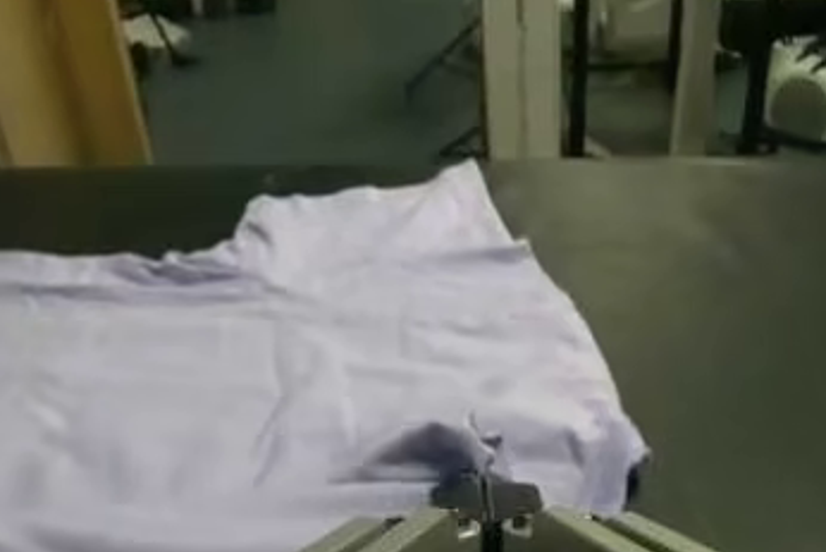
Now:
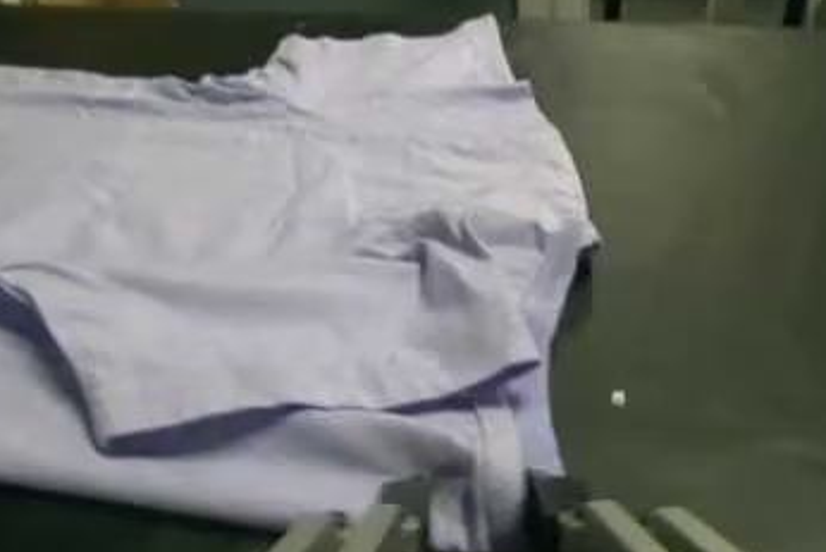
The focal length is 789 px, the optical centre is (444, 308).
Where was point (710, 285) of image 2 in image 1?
[756, 492]
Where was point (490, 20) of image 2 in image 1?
[472, 165]
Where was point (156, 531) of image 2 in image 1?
out of view
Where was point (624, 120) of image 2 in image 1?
[625, 277]
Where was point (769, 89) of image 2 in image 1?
[776, 230]
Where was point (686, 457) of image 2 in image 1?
out of view
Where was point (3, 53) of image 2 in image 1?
out of view
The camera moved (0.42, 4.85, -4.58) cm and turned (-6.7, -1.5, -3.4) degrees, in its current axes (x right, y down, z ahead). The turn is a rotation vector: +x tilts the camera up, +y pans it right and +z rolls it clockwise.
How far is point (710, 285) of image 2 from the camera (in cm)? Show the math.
Match in image 1: (756, 492)
Lens distortion: small
Corrected for the turn = (756, 492) rotated by (6.7, 1.5, 3.4) degrees = (764, 417)
Shift in y = 417 - 285 = 132 px
Pixels from centre = 417 - 308 = 109 px
Depth = (focal length * move down - pixels from centre * move ahead) / shift = (789 * 4.85 - 109 * (-4.58)) / 132 = (3826.65 - (-499.22)) / 132 = 4325.87 / 132 = 32.8 cm
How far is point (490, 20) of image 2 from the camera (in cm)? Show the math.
Match in image 1: (472, 165)
Lens distortion: small
Corrected for the turn = (472, 165) rotated by (6.7, 1.5, 3.4) degrees = (505, 70)
Shift in y = 70 - 20 = 50 px
Pixels from centre = 70 - 308 = -238 px
Depth = (focal length * move down - pixels from centre * move ahead) / shift = (789 * 4.85 - (-238) * (-4.58)) / 50 = (3826.65 - 1090.04) / 50 = 2736.61 / 50 = 54.7 cm
